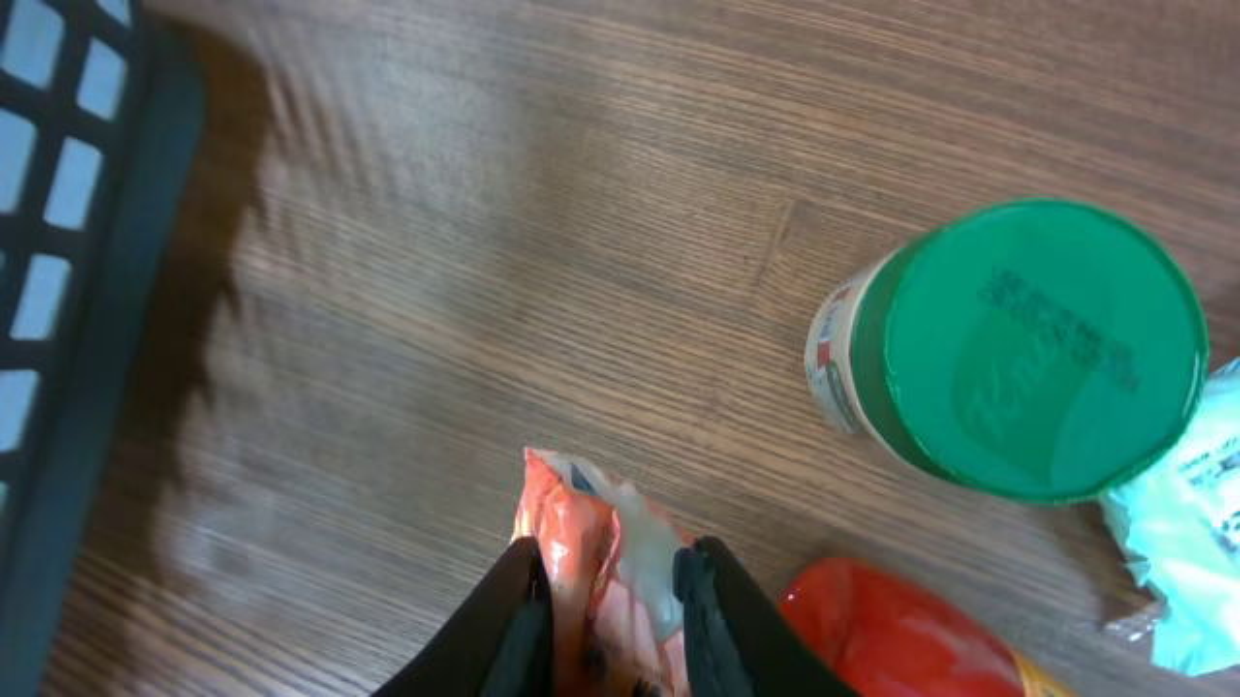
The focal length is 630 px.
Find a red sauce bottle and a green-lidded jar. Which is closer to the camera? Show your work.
Red sauce bottle: pixel (898, 641), depth: about 16.4 cm
Green-lidded jar: pixel (1010, 347), depth: about 13.5 cm
Depths: 13.5 < 16.4
Closer: green-lidded jar
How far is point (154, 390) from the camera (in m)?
0.24
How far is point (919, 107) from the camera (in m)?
0.22
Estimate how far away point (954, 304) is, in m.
0.14
